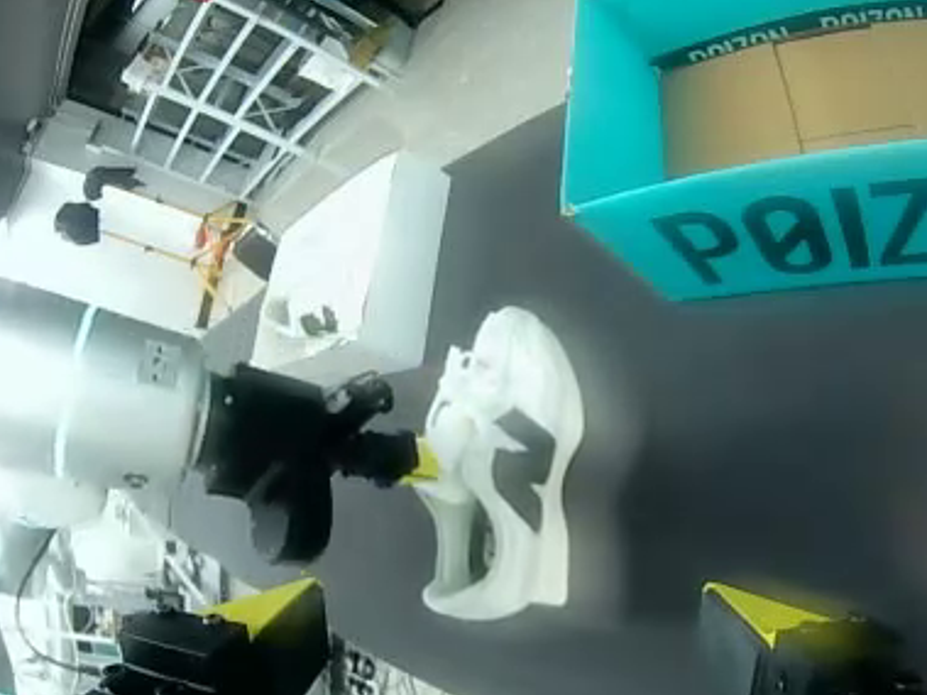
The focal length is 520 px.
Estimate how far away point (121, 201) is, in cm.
339.0
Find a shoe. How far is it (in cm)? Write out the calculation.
Pixel: (505, 422)
Opposite edges: (484, 618), (515, 308)
Span in pixels = √((515 − 484)² + (618 − 308)²) = 312 px
Real span ≈ 28.1 cm
Distance from the camera = focal length × real span / span in pixels = 520 × 28.1 / 312 = 46.8 cm
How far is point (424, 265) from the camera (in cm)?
64.0
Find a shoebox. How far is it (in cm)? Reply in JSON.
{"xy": [842, 91], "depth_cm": 33.9}
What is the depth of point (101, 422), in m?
0.198
